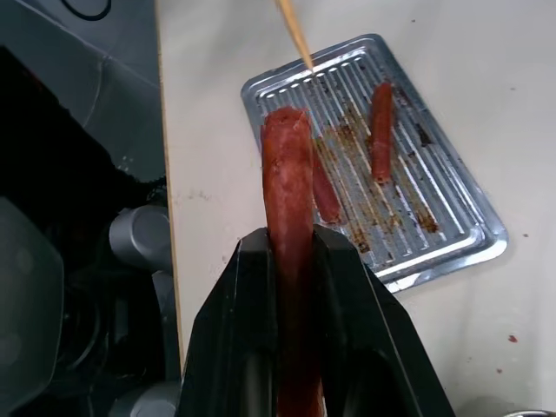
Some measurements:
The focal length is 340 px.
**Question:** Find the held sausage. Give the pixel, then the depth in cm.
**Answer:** (x=288, y=200), 8.5 centimeters

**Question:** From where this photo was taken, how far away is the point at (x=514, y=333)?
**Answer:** 21.1 centimeters

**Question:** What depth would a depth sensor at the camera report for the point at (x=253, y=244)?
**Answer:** 8.5 centimeters

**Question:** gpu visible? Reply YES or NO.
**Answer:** NO

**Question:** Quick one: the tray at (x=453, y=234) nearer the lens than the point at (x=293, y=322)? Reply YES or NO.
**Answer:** NO

